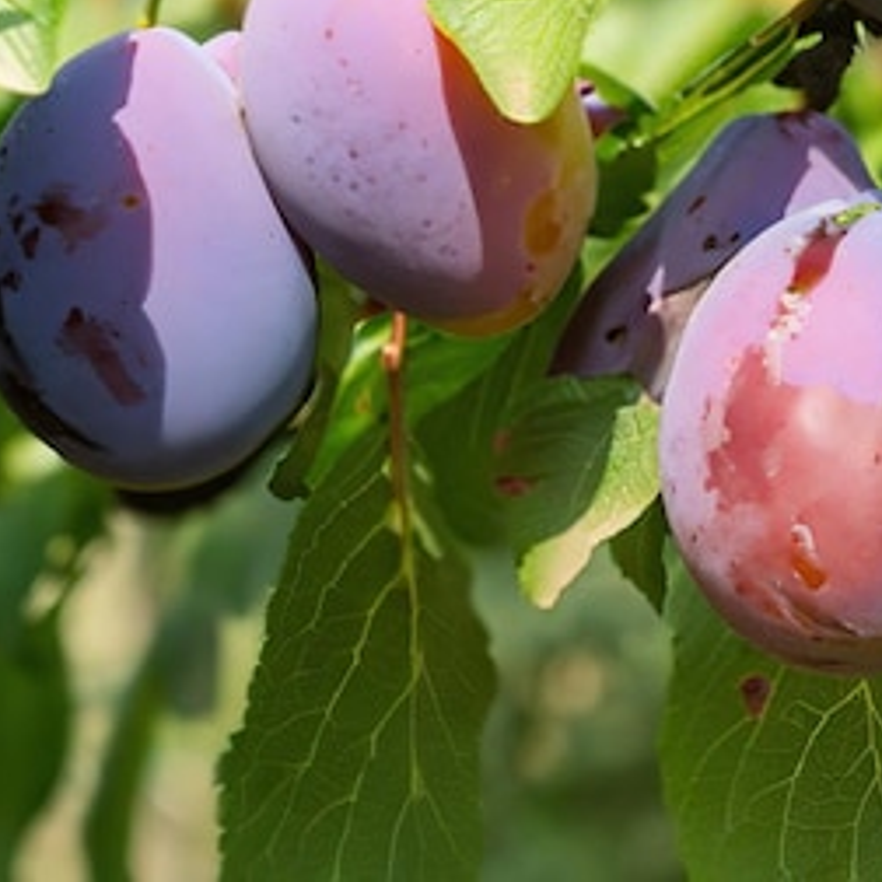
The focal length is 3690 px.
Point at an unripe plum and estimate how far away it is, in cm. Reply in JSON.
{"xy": [859, 439], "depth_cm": 38.3}
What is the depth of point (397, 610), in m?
0.446
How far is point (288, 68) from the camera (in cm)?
40.2
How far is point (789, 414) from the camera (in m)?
0.385
